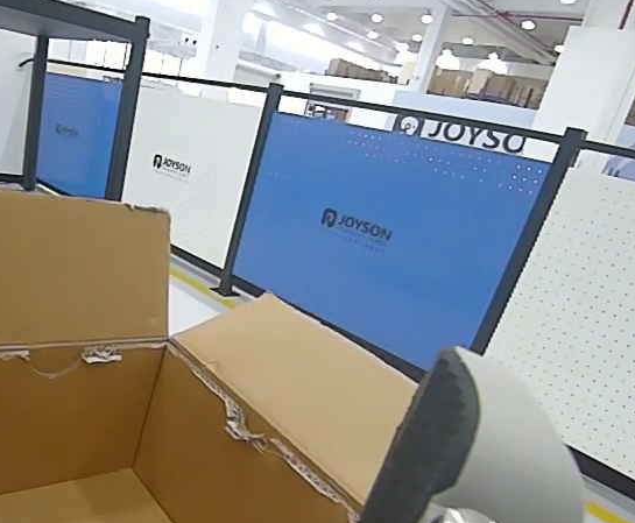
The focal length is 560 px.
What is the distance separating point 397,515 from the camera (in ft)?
0.296

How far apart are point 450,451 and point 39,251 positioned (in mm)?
407

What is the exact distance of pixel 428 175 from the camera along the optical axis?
2.681 metres

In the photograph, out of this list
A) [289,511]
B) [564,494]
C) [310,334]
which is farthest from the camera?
[310,334]

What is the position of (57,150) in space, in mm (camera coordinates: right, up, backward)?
(-1847, 782, -3820)

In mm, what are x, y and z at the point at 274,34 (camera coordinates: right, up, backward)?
(-537, 2581, -6905)

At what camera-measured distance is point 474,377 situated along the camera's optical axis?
94 millimetres

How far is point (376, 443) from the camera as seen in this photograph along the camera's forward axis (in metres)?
0.441

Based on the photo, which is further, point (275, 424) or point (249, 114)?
point (249, 114)

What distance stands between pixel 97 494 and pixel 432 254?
2.300m

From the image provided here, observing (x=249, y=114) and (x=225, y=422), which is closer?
(x=225, y=422)

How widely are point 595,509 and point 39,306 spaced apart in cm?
223.0

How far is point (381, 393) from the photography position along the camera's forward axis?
49.4cm

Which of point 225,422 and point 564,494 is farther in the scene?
point 225,422

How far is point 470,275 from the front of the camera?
2.591m

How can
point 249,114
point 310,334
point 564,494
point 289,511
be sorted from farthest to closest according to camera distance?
point 249,114
point 310,334
point 289,511
point 564,494

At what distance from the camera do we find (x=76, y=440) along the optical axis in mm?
473

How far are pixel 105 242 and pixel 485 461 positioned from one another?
0.426 meters

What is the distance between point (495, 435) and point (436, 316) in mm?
2641

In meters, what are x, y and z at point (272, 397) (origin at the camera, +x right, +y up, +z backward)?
(-0.039, -0.116, -0.462)

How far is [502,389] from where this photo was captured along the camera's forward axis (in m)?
0.093

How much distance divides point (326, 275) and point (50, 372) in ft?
8.368

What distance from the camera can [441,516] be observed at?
8.0 cm
